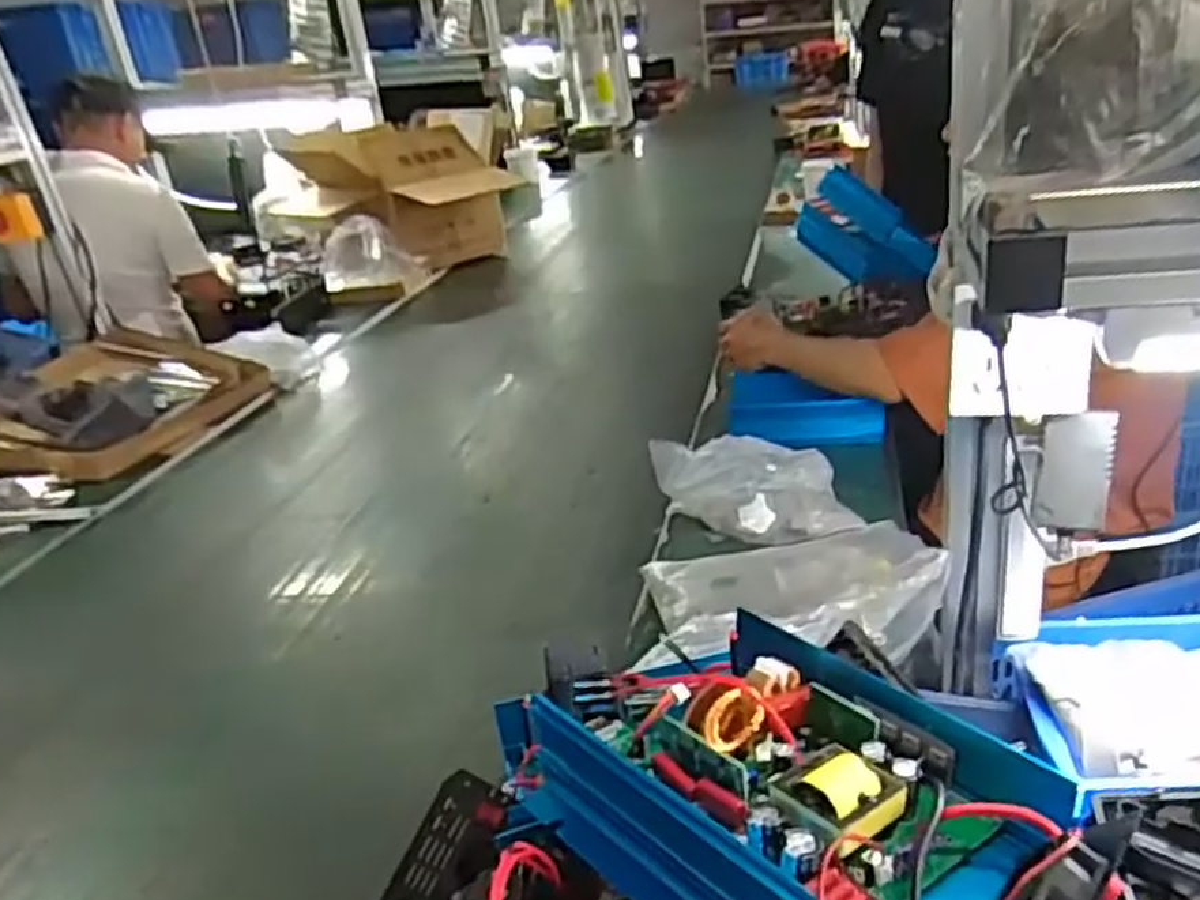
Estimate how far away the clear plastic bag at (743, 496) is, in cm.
123.5
